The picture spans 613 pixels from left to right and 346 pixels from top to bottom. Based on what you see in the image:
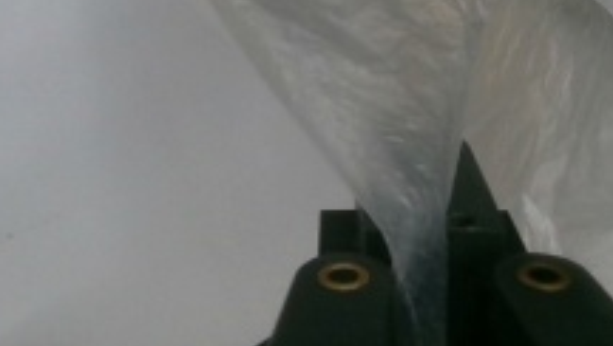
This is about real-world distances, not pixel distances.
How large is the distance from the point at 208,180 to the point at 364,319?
0.705 feet

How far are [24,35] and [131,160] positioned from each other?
9.0 cm

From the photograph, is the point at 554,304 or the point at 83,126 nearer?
the point at 554,304

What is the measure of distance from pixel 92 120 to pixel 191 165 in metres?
0.051

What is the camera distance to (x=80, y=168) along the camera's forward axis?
272 millimetres

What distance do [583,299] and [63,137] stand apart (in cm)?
25.5

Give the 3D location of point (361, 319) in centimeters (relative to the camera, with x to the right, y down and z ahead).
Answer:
(0.6, 1.6, 6.7)

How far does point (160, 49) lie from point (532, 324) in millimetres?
273

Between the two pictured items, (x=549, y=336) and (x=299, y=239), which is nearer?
(x=549, y=336)

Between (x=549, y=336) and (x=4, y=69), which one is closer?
(x=549, y=336)

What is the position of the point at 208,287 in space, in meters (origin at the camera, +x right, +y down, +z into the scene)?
(-0.039, 0.046, 0.253)

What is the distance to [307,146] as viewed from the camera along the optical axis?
0.290 meters

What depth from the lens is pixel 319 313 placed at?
0.223 feet

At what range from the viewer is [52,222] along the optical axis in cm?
26.0

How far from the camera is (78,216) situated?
26.2 centimetres

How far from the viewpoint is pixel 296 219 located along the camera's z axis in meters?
0.271

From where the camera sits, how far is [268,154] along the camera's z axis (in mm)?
285

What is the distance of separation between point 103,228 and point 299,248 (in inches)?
3.20

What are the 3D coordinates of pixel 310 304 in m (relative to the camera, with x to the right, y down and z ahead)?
(0.001, 0.015, 0.069)

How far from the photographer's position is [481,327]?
78 mm

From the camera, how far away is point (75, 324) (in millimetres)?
241
